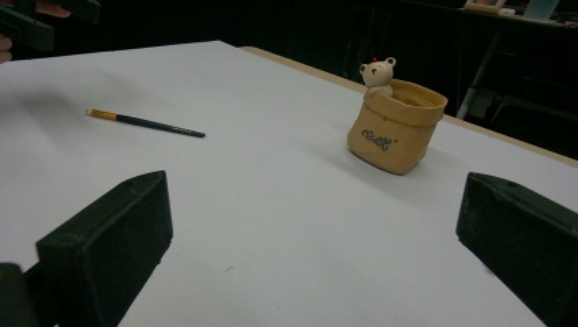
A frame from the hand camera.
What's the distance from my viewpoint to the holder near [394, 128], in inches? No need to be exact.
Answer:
Maybe 11 inches.
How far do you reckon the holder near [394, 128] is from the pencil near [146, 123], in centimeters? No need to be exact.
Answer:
Just about 27 centimeters.
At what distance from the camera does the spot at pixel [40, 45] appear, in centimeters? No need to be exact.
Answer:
26 centimeters or so.
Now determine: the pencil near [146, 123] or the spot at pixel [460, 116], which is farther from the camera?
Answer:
It would be the spot at pixel [460, 116].
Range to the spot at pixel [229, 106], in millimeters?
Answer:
Estimated at 406 millimeters.
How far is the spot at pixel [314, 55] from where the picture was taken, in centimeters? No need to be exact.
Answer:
175 centimeters, roughly.
